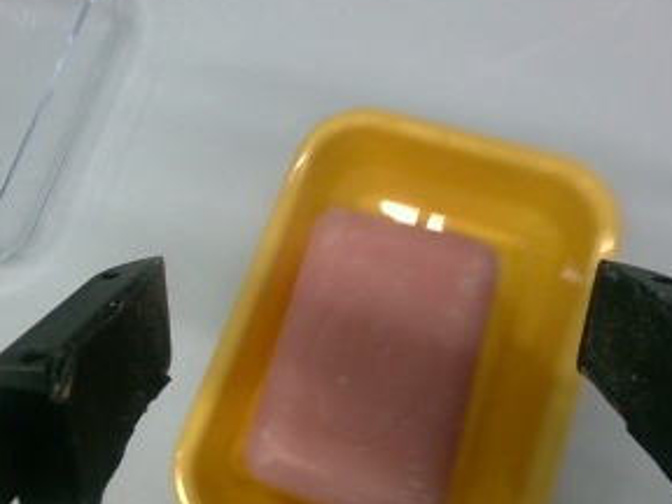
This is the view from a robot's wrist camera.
<question>What is the distance between the camera and the surface at (367, 239) in cm? Tell me briefly.</question>
<answer>About 13.8 cm.</answer>
<question>Work out how far the yellow soap dish at (554, 183) is from the camera's viewpoint. Answer in cm. Tell me briefly.</question>
<answer>It's about 14.3 cm away.</answer>
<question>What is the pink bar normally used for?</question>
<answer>Washing hands or body</answer>
<question>i need the depth for the pink soap bar at (379, 369)
Answer in cm. Tell me briefly.</question>
<answer>That's 12.8 cm.</answer>
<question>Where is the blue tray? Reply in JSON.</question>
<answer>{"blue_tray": null, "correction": "The opaque tray in view is yellow, not blue; it is right of center, between the gripper fingers."}</answer>
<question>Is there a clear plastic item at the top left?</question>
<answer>Yes, partly in view</answer>
